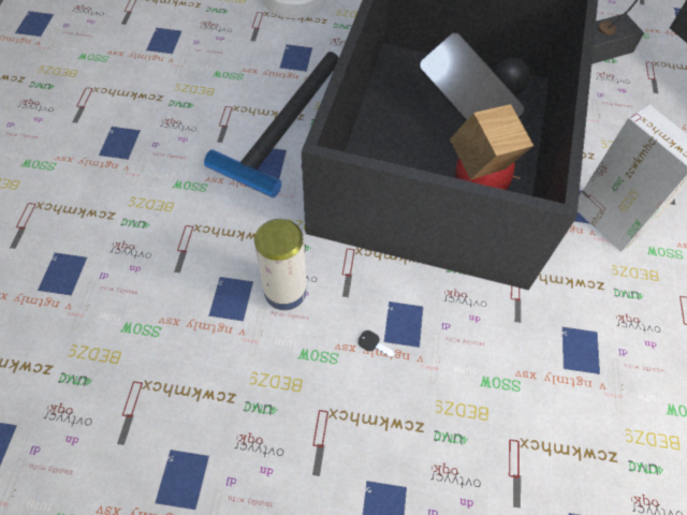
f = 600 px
Is the can at <281, 263> nearer the camera than the phone at <466, 78> is?
A) Yes
B) No

A

Let me know the depth of the spot at pixel <403, 238>.
A) 504.9 centimeters
B) 141.3 centimeters
C) 74.8 centimeters
D) 267.1 centimeters

C

Camera distance of the key at <373, 342>?
A) 72.6 centimeters
B) 131.6 centimeters

A

